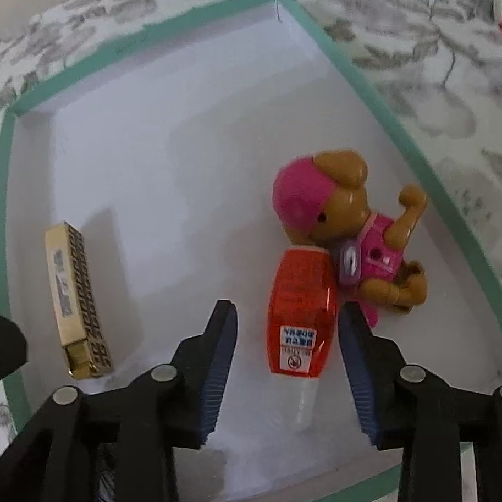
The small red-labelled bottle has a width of 2.5 centimeters.
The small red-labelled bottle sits 12.5 centimeters from the camera.
